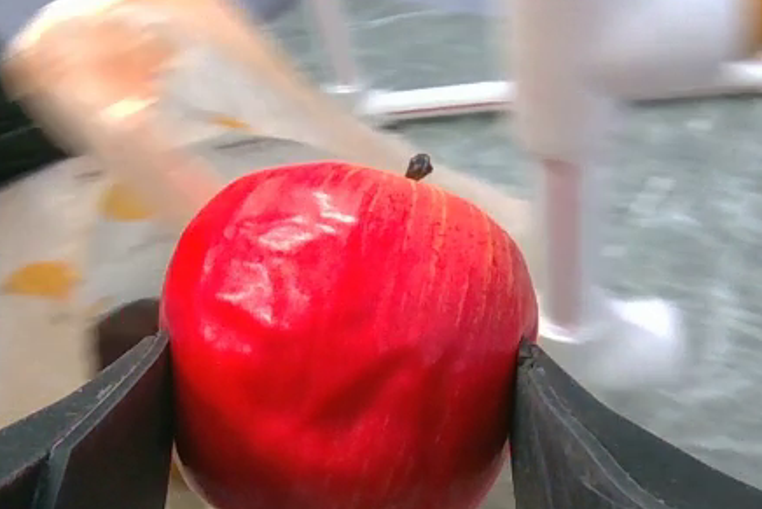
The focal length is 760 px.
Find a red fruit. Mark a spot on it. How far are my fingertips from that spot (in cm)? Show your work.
Where the fingertips would meet: at (346, 359), depth ≈ 14.9 cm
Red fruit: at (348, 298), depth ≈ 12.1 cm
Ahead = object depth - fingertip depth = 12.1 - 14.9 = -2.8 cm
Right of the fingertips ≈ 0.1 cm
Down from the fingertips ≈ -1.3 cm
Total distance = √(ahead² + right² + down²) = √((-2.8)² + 0.1² + (-1.3)²) = 3.1 cm
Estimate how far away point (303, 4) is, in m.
0.90
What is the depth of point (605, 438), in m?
0.10
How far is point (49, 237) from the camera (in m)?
0.36
